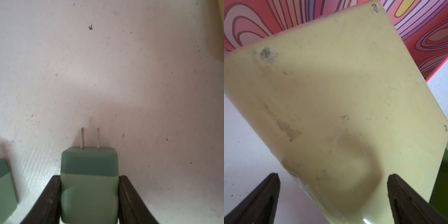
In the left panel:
What is the depth value of the point at <220, 55>?
[A] 2.9 centimeters
[B] 5.8 centimeters
[C] 23.2 centimeters
[D] 11.6 centimeters
D
From the camera, how far is the point at <170, 195>?
[A] 7.8 centimeters
[B] 11.3 centimeters
[C] 5.4 centimeters
[D] 16.4 centimeters
B
The point at <170, 195> to the point at <190, 27>, how far?
[A] 13.0 centimeters
[B] 26.5 centimeters
[C] 6.4 centimeters
A
